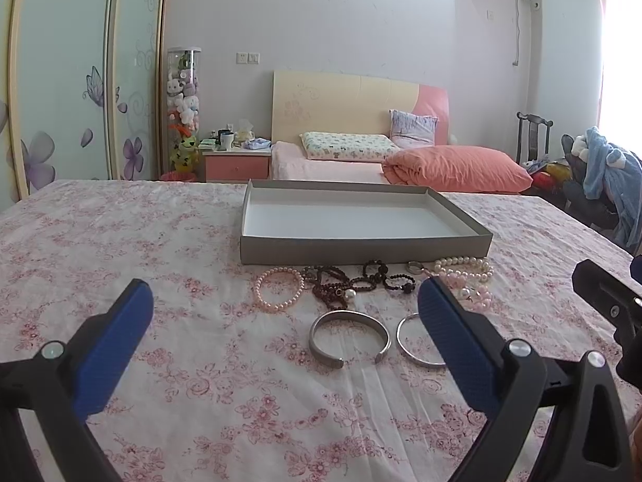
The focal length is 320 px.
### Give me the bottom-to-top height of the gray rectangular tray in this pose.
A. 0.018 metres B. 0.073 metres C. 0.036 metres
C

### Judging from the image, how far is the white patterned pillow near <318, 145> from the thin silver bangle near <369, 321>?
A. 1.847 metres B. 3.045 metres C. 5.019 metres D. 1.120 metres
A

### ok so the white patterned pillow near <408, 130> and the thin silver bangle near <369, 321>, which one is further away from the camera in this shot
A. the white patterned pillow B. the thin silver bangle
A

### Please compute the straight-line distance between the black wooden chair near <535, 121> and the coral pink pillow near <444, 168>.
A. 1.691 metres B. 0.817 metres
A

